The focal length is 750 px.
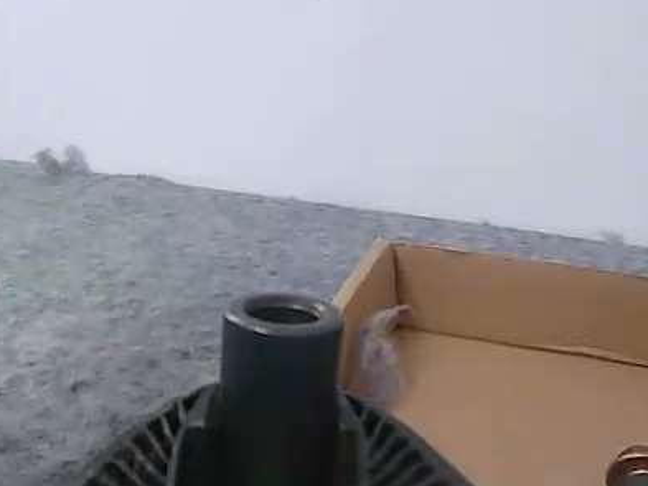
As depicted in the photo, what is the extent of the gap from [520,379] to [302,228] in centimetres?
18.0

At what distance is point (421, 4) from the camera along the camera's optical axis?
1.401ft

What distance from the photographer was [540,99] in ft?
1.40

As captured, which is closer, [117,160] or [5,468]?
[5,468]

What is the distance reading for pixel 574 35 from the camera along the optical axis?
40.6cm

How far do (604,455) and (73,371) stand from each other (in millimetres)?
212

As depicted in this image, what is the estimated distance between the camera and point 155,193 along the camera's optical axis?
19.82 inches

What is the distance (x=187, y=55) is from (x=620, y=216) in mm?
289

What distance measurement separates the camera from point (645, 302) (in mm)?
302

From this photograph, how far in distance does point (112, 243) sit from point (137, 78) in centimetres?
14.1

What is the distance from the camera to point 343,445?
118mm

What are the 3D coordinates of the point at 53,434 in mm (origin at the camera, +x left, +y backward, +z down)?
(102, -277, 72)

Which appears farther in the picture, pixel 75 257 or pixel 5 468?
pixel 75 257

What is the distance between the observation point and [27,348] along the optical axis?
33.1 cm

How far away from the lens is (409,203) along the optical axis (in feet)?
1.57

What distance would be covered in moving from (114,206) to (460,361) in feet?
0.87

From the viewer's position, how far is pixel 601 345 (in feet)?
1.03

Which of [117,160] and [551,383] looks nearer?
[551,383]

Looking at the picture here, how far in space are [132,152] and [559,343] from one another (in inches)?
13.44

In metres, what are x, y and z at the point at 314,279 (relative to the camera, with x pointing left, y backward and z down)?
(0.005, -0.384, 0.019)

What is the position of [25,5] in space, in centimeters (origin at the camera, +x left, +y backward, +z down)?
(21.0, -52.0, -16.7)
